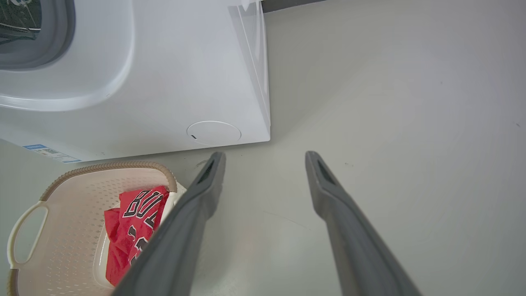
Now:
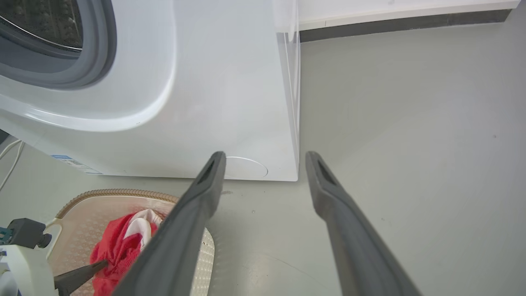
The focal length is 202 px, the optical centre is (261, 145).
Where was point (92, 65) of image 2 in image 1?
[49, 39]
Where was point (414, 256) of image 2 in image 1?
[375, 191]
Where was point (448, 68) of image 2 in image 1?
[404, 21]
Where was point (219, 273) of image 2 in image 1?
[207, 230]
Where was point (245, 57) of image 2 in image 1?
[193, 13]
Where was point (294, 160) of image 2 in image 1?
[262, 118]
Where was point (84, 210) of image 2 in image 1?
[68, 191]
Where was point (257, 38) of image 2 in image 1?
out of view
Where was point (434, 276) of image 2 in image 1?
[392, 205]
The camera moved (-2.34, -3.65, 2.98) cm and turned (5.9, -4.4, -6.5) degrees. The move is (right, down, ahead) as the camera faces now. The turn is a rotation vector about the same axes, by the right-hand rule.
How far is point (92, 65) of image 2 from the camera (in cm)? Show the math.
In image 1: (49, 39)
Lens distortion: too large to triangulate
Estimated depth ~ 24.5 cm
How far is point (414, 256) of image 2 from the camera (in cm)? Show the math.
In image 1: (375, 191)
Lens distortion: too large to triangulate
Estimated depth ~ 34.2 cm
